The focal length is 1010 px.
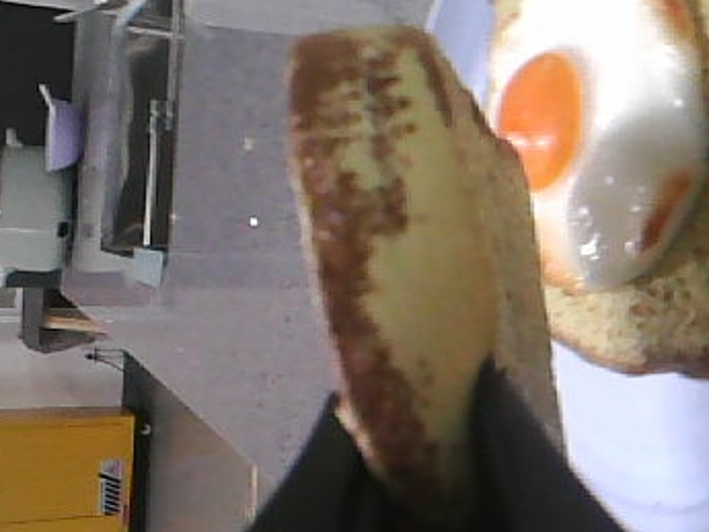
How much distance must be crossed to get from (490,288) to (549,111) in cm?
16.0

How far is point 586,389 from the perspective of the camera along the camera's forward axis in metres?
0.297

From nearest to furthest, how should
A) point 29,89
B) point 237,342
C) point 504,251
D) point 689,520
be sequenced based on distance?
point 504,251, point 689,520, point 237,342, point 29,89

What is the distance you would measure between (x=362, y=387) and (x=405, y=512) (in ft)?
0.041

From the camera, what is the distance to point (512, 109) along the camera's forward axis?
0.895 feet

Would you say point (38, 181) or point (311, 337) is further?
point (38, 181)

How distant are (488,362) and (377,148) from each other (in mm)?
25

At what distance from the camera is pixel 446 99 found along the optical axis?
0.108 metres

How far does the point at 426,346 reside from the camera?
0.322 feet

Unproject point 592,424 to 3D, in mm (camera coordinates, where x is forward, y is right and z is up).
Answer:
(293, 69, -45)

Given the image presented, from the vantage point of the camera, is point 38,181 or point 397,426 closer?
point 397,426

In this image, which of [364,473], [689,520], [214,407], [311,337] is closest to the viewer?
[364,473]

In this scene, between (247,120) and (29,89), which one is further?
(29,89)

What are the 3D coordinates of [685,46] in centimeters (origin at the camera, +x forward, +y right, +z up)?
(21.6, 7.2, 4.8)

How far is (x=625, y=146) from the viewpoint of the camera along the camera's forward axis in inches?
8.99

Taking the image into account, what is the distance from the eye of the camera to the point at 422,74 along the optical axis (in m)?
0.107

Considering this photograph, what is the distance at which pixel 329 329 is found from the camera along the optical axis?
0.327ft

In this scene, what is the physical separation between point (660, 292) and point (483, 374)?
13.7cm

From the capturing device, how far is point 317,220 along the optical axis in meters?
0.101

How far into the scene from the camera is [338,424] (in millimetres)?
103

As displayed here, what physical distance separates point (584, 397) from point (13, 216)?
5.450 ft

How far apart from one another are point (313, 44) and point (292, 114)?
0.033 feet

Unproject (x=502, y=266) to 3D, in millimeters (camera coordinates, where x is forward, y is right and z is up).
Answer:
(143, 21, 0)
